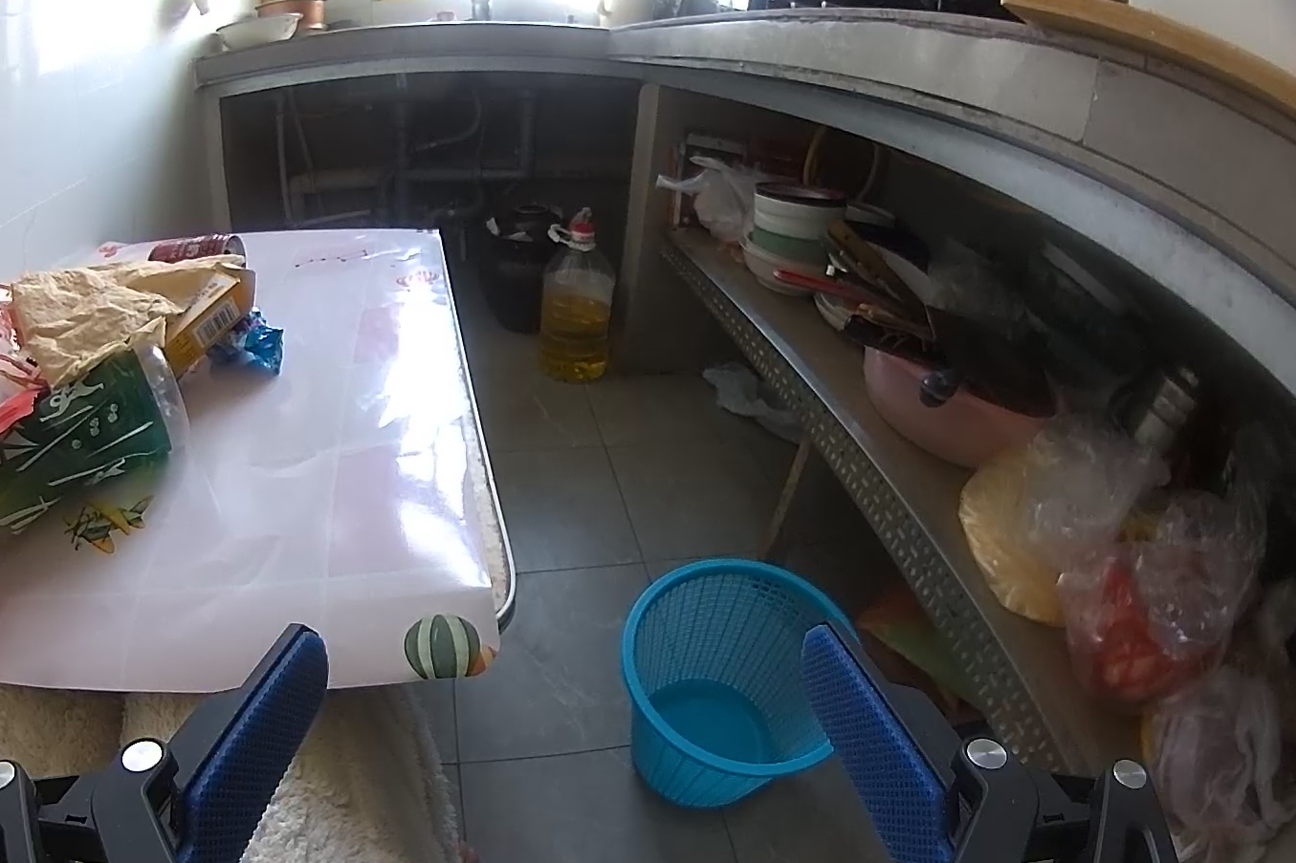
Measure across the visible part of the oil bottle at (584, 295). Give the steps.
Physical size ≈ 14.8 cm
Opposite edges: (543, 292), (612, 298)
Apparent size = √((612 - 543)² + (298 - 292)²) = 69 px
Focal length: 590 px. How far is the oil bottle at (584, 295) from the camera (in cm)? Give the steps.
Distance = focal length · physical size / apparent size = 590 · 14.8 / 69 = 126.6 cm
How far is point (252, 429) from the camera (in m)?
0.326
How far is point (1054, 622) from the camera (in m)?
0.364
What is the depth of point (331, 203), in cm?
156.8
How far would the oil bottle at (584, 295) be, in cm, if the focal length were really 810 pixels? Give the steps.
Distance = focal length · physical size / apparent size = 810 · 14.8 / 69 = 173.7 cm
